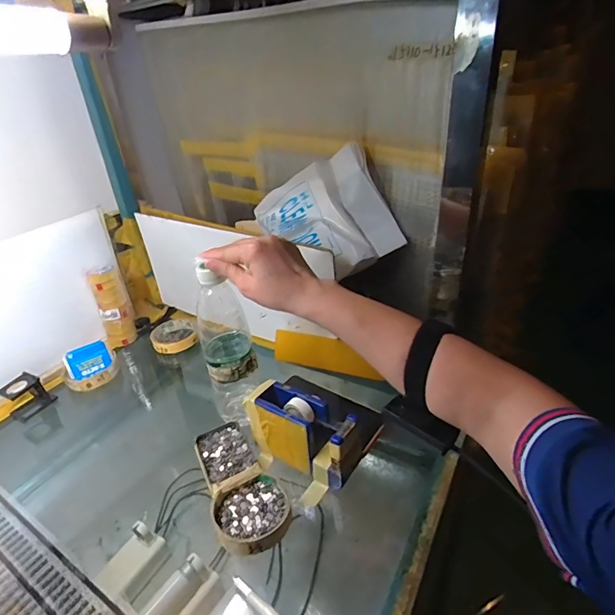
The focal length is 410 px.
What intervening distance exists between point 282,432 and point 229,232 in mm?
340

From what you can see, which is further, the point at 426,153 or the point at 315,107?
the point at 315,107

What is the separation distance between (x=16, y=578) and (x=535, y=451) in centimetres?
48.1

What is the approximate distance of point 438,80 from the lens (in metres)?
0.510

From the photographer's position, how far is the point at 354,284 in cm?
74.9

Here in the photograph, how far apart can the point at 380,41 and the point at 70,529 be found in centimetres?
88.0

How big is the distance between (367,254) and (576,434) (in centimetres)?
38.4

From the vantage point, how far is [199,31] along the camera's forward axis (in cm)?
71.8

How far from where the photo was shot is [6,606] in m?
0.375

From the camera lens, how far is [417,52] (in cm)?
51.5

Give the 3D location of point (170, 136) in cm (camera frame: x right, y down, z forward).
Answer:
(-29.9, -37.2, 89.0)

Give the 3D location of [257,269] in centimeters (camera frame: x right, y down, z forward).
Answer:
(-5.1, -3.8, 41.7)

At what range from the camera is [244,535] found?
413 mm

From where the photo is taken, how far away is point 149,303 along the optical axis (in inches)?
33.77

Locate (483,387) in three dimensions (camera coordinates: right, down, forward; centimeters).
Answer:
(14.4, 6.5, 33.6)

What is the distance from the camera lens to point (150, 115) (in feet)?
2.877

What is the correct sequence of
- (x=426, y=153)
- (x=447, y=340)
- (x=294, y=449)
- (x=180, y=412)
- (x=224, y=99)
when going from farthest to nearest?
1. (x=180, y=412)
2. (x=224, y=99)
3. (x=426, y=153)
4. (x=294, y=449)
5. (x=447, y=340)

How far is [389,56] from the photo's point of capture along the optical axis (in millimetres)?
538

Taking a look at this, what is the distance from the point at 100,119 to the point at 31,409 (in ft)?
1.578

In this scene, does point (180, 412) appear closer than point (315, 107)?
No

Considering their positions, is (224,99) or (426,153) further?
(224,99)

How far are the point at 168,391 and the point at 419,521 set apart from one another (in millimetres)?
707

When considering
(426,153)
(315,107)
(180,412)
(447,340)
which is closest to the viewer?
(447,340)
